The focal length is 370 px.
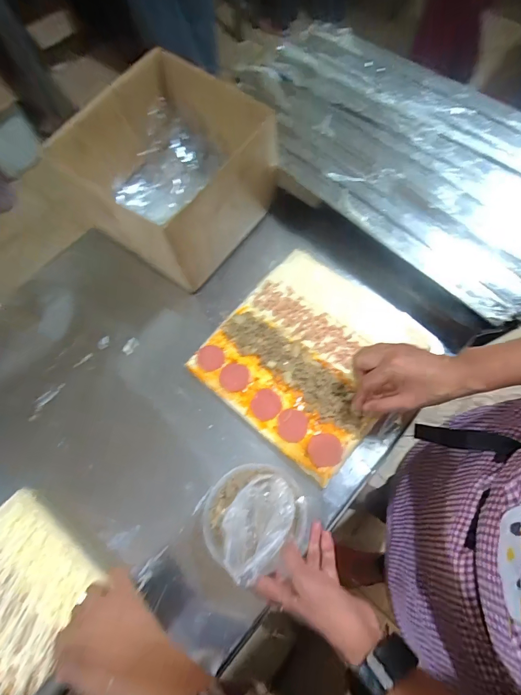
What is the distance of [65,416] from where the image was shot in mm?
538

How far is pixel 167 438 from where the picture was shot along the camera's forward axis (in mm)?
526

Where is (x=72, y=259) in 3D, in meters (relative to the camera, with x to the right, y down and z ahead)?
(-0.312, -0.145, 0.614)

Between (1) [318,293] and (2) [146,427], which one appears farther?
(1) [318,293]

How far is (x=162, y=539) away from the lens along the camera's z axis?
0.47 meters

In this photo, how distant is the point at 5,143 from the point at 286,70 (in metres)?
1.65

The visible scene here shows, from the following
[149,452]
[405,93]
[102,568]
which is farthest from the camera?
[405,93]

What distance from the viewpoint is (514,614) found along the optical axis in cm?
23.9

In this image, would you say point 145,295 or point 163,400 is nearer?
point 163,400

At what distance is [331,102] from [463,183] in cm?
25.5

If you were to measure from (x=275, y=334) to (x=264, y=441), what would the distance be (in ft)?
0.50

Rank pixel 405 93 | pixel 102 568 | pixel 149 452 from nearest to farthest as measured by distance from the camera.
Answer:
pixel 102 568 → pixel 149 452 → pixel 405 93

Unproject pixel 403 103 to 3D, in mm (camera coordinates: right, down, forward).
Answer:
(223, -380, 577)

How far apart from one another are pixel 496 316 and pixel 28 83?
184.5 centimetres

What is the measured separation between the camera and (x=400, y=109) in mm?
576

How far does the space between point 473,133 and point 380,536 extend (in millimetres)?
1052

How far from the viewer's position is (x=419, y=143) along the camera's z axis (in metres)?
0.56

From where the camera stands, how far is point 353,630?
12.16 inches

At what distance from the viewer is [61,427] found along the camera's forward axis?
0.53 meters

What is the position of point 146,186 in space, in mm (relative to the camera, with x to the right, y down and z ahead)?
(-186, -263, 605)

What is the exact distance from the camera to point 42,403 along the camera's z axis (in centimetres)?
54.1

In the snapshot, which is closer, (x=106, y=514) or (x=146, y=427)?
(x=106, y=514)

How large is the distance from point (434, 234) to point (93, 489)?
0.59 m
